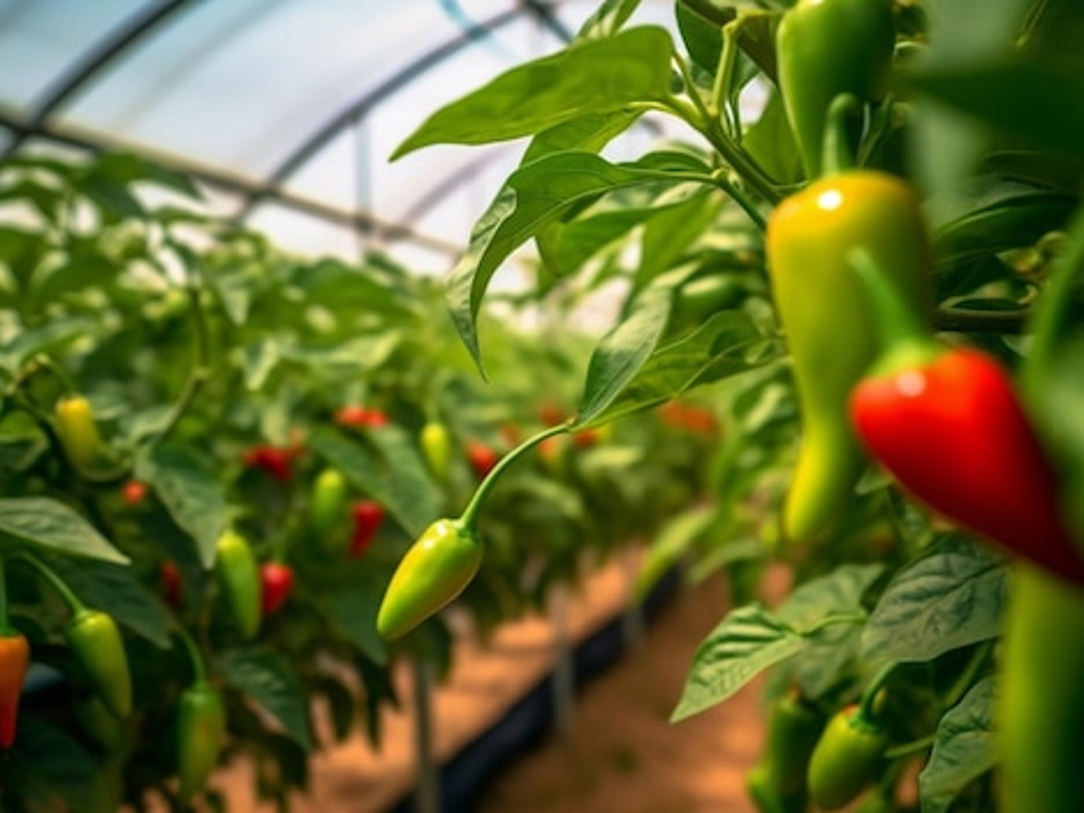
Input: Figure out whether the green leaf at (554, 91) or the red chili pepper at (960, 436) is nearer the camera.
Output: red chili pepper
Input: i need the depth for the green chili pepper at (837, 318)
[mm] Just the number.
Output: 286
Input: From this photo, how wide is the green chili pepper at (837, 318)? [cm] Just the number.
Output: 3.6
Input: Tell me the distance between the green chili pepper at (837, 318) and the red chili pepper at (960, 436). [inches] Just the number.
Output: 1.9
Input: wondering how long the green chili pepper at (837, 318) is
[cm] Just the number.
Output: 8.9
